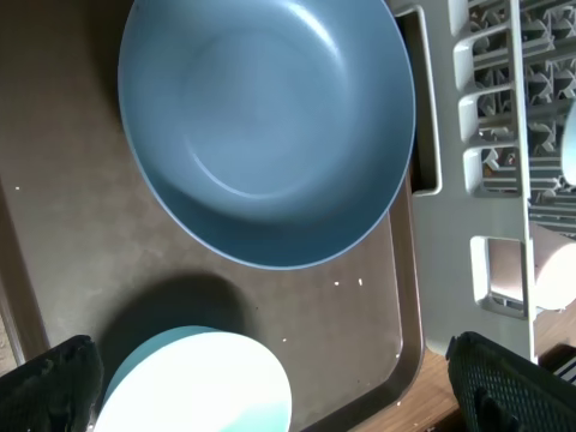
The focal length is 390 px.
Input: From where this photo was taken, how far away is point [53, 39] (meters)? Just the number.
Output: 0.207
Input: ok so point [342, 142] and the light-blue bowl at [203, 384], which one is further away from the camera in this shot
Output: point [342, 142]
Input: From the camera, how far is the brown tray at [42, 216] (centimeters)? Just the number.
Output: 21.1
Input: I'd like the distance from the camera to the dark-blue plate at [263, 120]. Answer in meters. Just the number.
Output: 0.274
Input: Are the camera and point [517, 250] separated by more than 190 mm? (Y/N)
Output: Y
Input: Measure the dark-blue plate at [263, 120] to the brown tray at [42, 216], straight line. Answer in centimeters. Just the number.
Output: 15.1
